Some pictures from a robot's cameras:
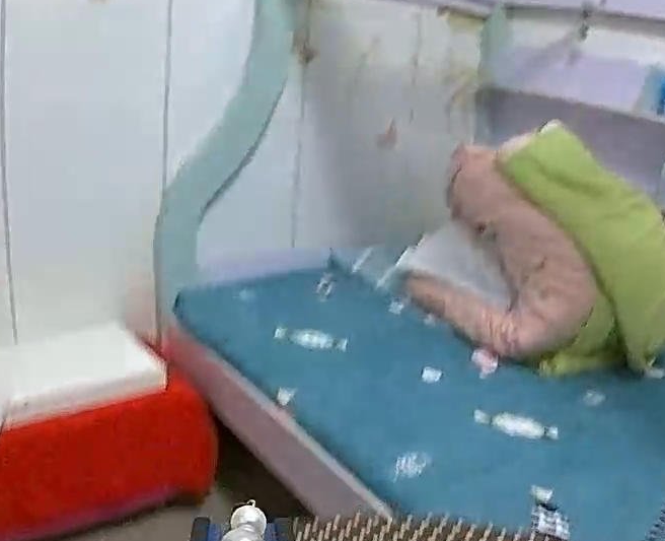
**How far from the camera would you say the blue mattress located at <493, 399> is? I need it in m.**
1.24

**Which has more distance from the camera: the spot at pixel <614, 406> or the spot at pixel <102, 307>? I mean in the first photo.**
spot at pixel <102, 307>

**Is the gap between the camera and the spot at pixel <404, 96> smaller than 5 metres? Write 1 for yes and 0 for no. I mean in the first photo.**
1

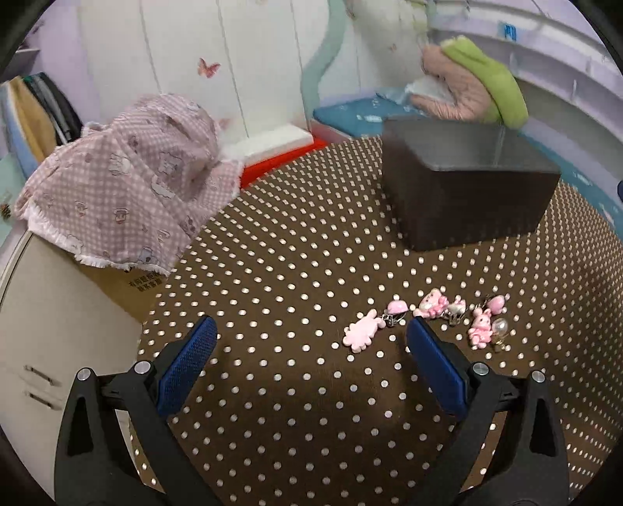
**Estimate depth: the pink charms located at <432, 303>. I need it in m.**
0.12

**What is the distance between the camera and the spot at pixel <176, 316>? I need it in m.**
0.15

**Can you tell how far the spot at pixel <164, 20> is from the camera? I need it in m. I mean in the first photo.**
1.38

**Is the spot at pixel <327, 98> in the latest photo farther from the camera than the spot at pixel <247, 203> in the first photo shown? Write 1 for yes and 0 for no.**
0

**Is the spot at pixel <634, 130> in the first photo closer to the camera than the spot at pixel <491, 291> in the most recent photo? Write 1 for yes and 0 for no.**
0

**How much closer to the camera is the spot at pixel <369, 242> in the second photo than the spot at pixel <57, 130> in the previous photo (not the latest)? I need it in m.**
1.13

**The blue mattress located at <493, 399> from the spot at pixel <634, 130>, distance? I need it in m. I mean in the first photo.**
0.97

